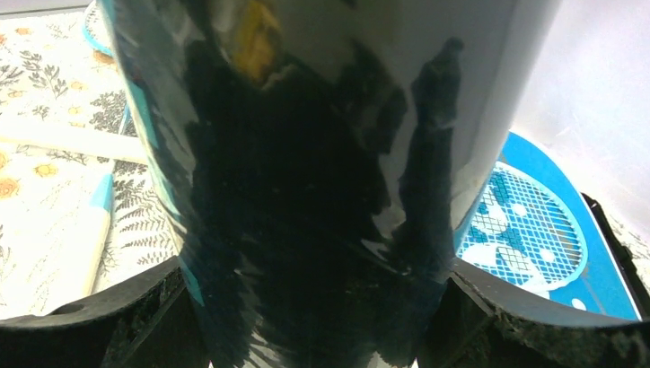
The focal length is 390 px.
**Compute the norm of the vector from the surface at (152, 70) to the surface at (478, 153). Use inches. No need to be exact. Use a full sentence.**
A string stretched from the surface at (152, 70) to the surface at (478, 153) would measure 2 in.

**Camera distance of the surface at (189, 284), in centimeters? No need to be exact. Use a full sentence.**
The surface at (189, 284) sits 8 cm from the camera.

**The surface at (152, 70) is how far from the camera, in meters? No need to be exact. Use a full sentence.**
The distance from the camera to the surface at (152, 70) is 0.05 m.

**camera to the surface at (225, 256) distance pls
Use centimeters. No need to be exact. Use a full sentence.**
The camera is separated from the surface at (225, 256) by 7 cm.

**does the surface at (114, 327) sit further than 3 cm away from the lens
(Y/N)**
Y

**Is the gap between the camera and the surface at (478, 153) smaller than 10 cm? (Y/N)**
Y

